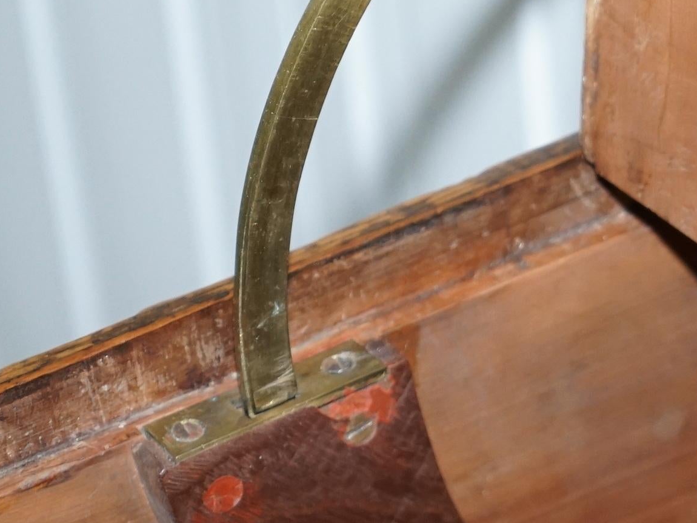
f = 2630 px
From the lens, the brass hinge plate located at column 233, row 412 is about 23.8 inches away.
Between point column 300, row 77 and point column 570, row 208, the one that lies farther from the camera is point column 570, row 208.
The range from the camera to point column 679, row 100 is 23.9 inches.
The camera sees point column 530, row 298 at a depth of 25.7 inches.
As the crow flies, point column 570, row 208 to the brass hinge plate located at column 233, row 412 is 4.1 inches.
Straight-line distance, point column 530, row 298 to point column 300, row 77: 4.7 inches.
